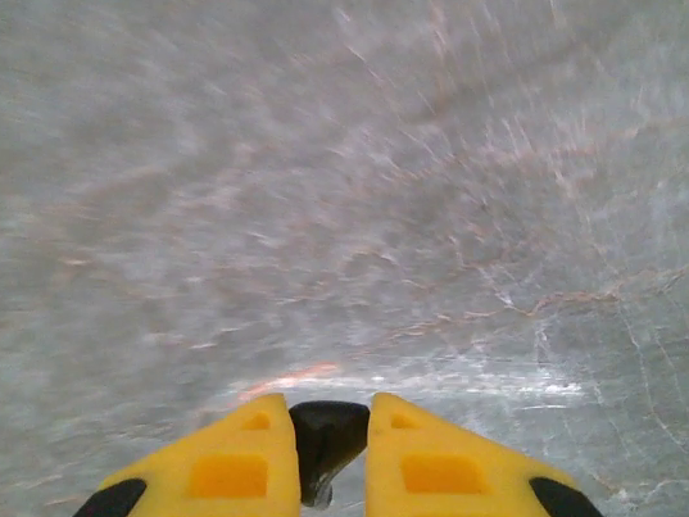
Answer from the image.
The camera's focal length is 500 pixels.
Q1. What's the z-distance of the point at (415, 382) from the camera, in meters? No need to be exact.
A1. It's 0.21 meters away.

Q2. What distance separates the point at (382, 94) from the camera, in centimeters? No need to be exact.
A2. That's 18 centimeters.

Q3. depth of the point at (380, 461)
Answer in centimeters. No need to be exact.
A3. About 7 centimeters.

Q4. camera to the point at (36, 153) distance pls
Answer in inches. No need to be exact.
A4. Roughly 9 inches.

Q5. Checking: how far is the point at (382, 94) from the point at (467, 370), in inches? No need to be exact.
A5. They're about 4 inches apart.

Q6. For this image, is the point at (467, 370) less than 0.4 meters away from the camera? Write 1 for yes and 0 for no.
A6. 1

